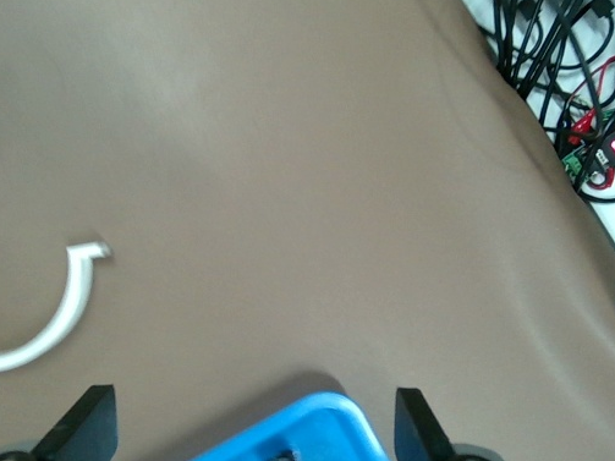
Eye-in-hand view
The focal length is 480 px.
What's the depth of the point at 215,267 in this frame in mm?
Estimated at 421 millimeters.

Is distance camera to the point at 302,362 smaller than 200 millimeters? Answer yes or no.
no

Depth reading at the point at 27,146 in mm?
403 millimeters or so.

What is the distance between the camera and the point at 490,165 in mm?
Looks like 454 millimeters.

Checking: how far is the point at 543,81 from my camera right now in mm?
I'd estimate 468 millimeters.

